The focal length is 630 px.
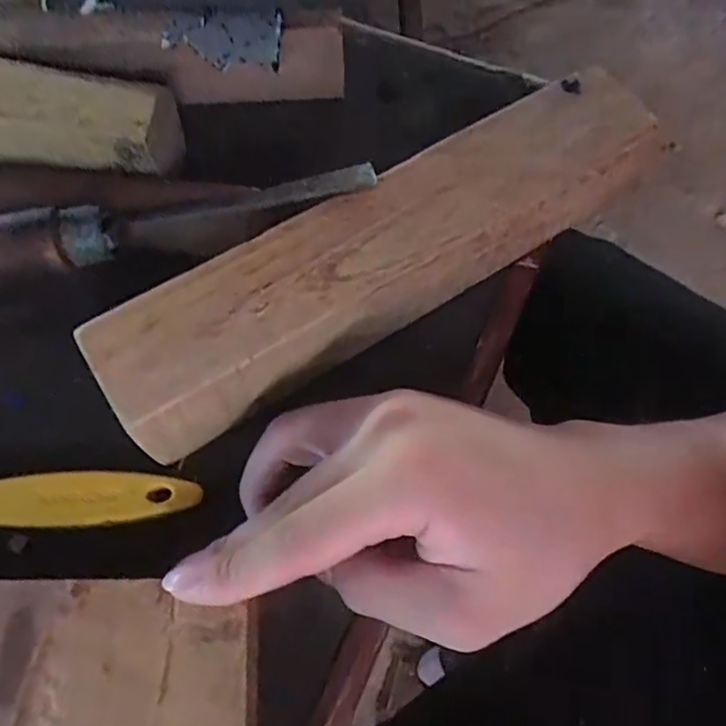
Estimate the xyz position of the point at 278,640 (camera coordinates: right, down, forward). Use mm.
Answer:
(-29, 95, 217)

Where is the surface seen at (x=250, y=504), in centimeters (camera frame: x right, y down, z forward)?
(-4.0, 5.1, 22.7)

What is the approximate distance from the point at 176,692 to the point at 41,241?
17.4 centimetres

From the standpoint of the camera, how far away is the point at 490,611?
192 mm

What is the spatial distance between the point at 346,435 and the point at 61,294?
133 millimetres

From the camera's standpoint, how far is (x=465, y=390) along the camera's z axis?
275 mm

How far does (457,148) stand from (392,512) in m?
0.149

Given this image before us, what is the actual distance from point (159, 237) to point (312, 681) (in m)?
0.182

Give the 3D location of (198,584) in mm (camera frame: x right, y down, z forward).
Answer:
(-53, 70, 201)

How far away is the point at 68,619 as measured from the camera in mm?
204

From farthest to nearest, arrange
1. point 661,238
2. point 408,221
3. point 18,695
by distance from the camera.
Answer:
point 661,238 → point 408,221 → point 18,695

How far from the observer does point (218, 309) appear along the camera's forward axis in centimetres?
22.6

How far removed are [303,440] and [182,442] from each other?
49mm

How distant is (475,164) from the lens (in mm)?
251

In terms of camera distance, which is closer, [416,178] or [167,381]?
[167,381]

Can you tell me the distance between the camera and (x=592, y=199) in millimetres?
278

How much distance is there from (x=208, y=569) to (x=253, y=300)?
0.307ft

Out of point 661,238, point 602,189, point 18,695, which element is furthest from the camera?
point 661,238

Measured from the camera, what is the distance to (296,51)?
11.60 inches

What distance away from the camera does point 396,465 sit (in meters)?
0.187

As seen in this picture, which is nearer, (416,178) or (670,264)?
(416,178)

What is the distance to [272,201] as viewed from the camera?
0.811ft

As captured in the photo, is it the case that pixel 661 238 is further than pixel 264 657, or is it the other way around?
pixel 661 238
